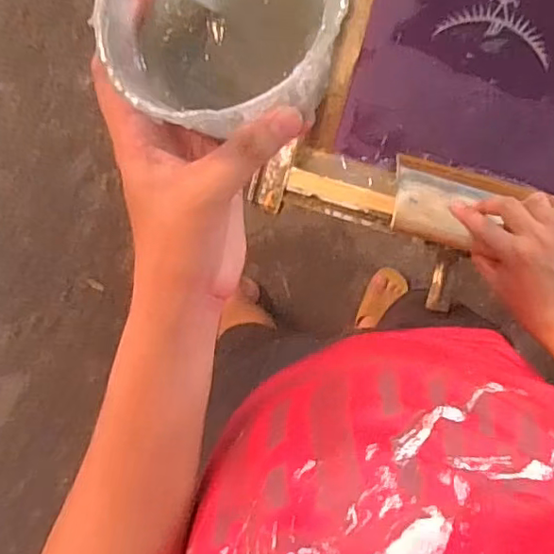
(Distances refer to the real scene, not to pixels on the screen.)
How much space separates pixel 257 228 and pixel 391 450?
1039mm

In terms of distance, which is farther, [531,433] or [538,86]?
[538,86]

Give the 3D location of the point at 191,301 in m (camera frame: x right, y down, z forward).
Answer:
(-0.044, 0.013, 0.325)

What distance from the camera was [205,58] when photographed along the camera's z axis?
31.9cm

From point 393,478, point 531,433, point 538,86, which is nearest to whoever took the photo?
point 393,478

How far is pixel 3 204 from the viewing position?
136.5 cm

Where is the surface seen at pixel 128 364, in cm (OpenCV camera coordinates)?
(-7.9, 4.8, 33.5)

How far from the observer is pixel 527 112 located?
622mm

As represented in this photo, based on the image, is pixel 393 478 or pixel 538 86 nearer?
pixel 393 478

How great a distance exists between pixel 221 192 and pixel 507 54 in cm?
46.8

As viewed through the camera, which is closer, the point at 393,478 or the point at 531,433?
the point at 393,478

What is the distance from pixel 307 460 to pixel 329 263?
1017 mm

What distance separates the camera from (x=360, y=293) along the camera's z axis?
1.316 meters

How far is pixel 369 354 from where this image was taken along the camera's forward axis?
395 millimetres

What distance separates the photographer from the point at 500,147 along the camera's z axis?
2.075ft

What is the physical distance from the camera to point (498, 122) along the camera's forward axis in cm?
63.1

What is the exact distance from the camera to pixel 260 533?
289mm

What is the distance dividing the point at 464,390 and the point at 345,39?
446mm

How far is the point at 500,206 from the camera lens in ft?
1.722

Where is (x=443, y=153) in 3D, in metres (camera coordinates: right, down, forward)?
(0.190, -0.139, 0.640)

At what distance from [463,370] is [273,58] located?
227 mm

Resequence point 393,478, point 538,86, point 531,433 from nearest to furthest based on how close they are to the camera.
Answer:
1. point 393,478
2. point 531,433
3. point 538,86

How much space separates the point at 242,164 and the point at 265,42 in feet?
0.220
